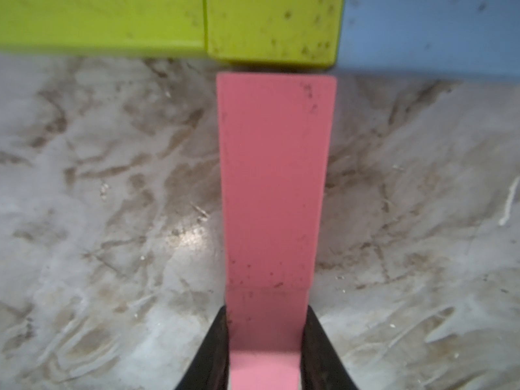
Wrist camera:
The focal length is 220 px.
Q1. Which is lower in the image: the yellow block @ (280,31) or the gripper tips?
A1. the gripper tips

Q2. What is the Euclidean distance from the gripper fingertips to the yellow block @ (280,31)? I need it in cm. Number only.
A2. 9.6

